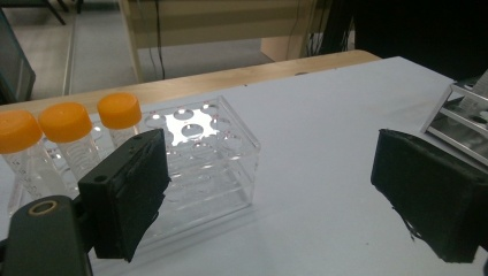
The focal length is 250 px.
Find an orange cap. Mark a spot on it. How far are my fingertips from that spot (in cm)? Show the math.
Where the fingertips would meet: at (264, 154), depth ~ 11.4 cm
Orange cap: at (119, 108), depth ~ 13.0 cm
Forward = object depth - fingertip depth = 13.0 - 11.4 = 1.6 cm
Right of the fingertips ~ -7.5 cm
Down from the fingertips ~ -2.3 cm
Straight-line distance = sqrt(forward**2 + right**2 + down**2) = sqrt(1.6**2 + (-7.5)**2 + (-2.3)**2) = 8.0 cm
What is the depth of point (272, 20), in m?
1.583
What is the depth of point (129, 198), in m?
0.069
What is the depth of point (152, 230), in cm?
20.3
